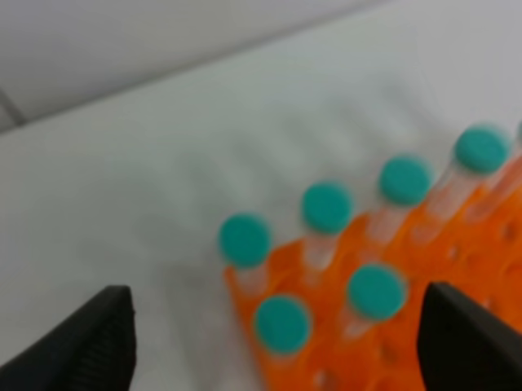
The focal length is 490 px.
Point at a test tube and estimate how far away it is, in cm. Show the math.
Pixel: (245, 239)
Endpoints: (222, 252), (267, 256)
Apparent size = sqrt((267 - 222)^2 + (256 - 252)^2) = 45 px
True size ≈ 1.7 cm
Distance from the camera = focal length * true size / apparent size = 490 * 1.7 / 45 = 18.5 cm
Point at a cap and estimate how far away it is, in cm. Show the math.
Pixel: (327, 201)
Endpoints: (327, 182), (327, 233)
Apparent size = 233 - 182 = 51 px
True size ≈ 2.2 cm
Distance from the camera = focal length * true size / apparent size = 490 * 2.2 / 51 = 21.1 cm
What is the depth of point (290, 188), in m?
0.332
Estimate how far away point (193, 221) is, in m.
0.320
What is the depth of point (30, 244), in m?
0.312
